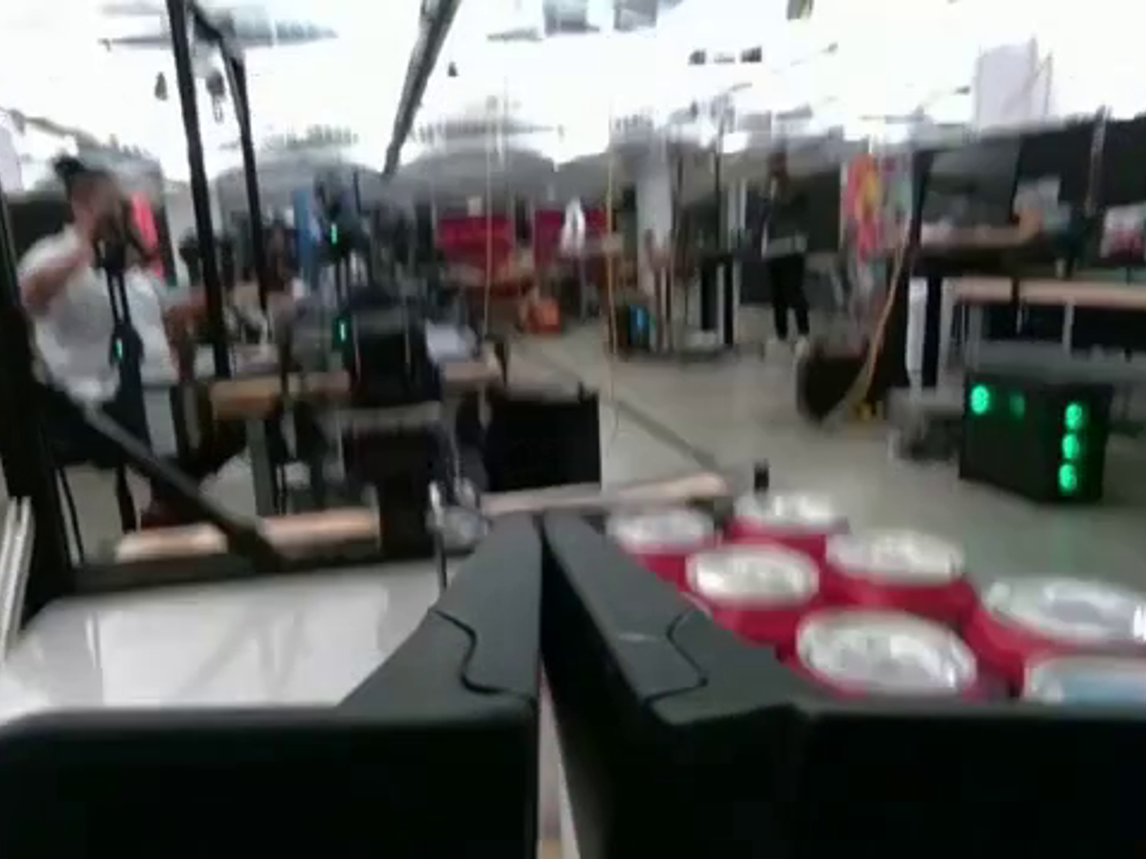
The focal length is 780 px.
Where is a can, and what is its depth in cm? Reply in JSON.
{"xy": [755, 581], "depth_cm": 32.0}
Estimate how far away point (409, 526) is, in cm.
82.7
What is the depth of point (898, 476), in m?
3.40
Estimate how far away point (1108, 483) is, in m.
3.17
